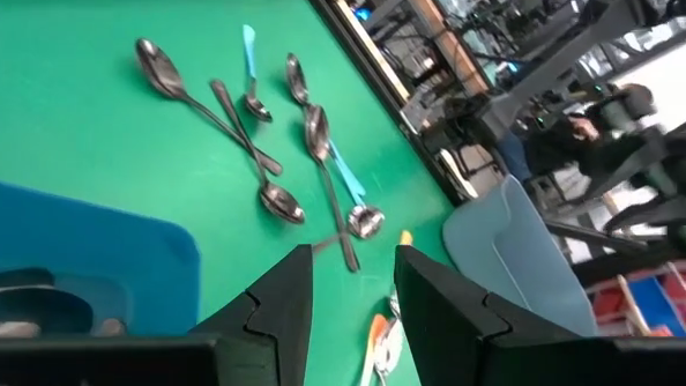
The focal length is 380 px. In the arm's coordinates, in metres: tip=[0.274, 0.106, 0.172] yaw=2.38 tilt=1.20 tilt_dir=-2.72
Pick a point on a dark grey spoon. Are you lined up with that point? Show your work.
Dark grey spoon: at (318, 125)
Spot straight below the gripper: (117, 375)
Offset right in the image ≈ 0.124 m
Offset up in the image ≈ 0.293 m
Image right, in the arm's axes = (cos(yaw), sin(yaw)) = (cos(2.38), sin(2.38)) = (-0.724, 0.690)
Image up, in the arm's axes = (-sin(yaw), cos(yaw)) = (-0.690, -0.724)
Move = offset right × image right + offset up × image up = 0.124 × (-0.724, 0.690) + 0.293 × (-0.690, -0.724) = (-0.292, -0.127) m
New position = tip + move = (0.274, 0.106) + (-0.292, -0.127) = (-0.018, -0.021) m
Length of the move = √((-0.292)² + (-0.127)²) = 0.318 m
Lined up (within 0.02 m)? 0.318 ≥ 0.02, so no
